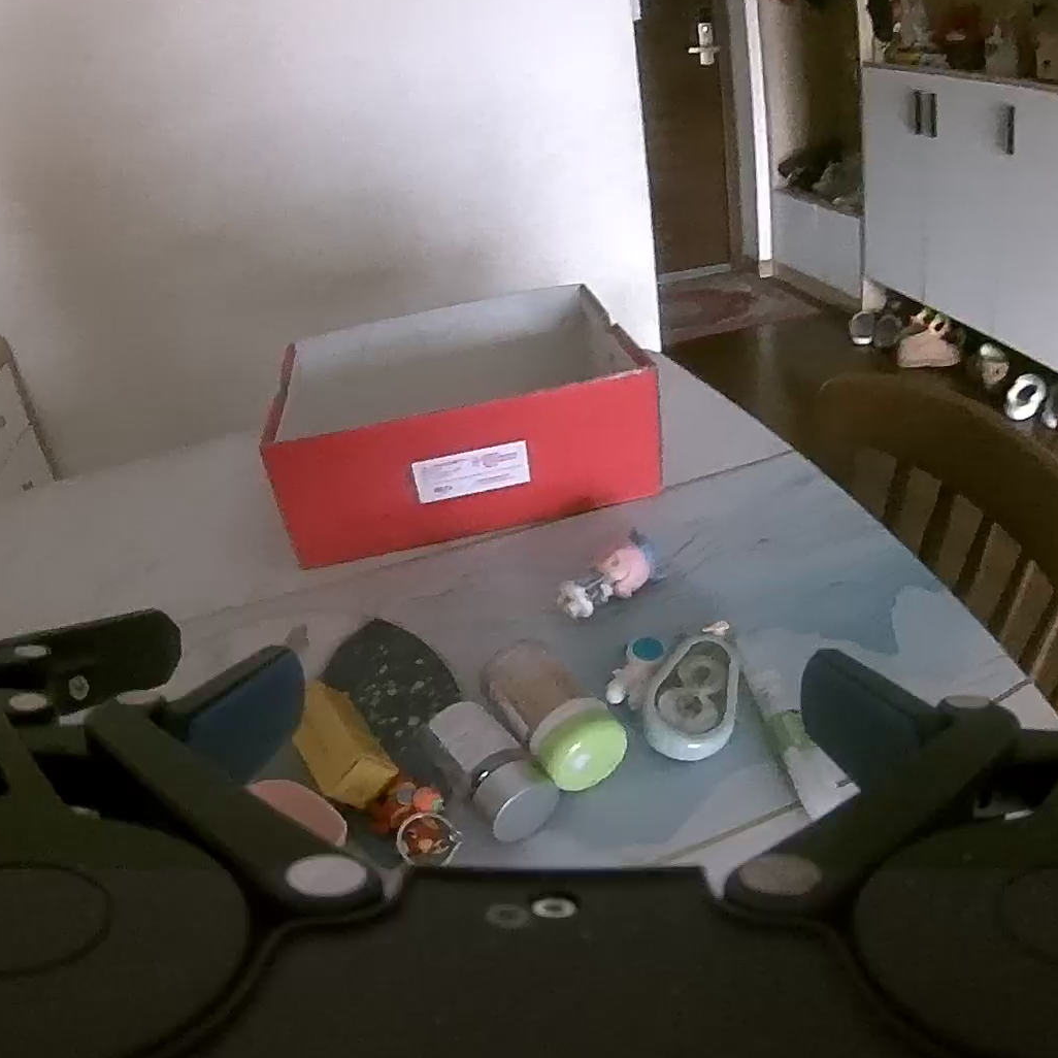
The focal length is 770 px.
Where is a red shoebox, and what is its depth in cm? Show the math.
Pixel: (500, 411)
Endpoints: (264, 461), (656, 382)
Apparent span = √((656 - 264)² + (461 - 382)²) = 400 px
True span ≈ 27.3 cm
Distance from the camera = focal length × true span / apparent span = 770 × 27.3 / 400 = 52.6 cm
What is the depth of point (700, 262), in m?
3.239
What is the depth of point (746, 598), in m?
0.471
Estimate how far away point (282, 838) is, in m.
0.061
